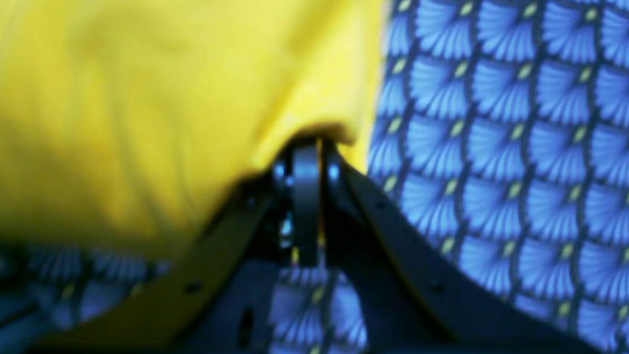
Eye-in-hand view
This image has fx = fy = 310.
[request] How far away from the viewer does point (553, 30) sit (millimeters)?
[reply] Approximately 134 mm.
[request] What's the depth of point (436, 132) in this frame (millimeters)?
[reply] 136 mm, roughly.
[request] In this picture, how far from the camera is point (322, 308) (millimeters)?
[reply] Roughly 137 mm.
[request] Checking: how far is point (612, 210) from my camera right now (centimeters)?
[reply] Approximately 14 cm.
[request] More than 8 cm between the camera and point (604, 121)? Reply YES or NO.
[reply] YES
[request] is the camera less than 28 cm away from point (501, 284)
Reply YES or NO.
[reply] YES
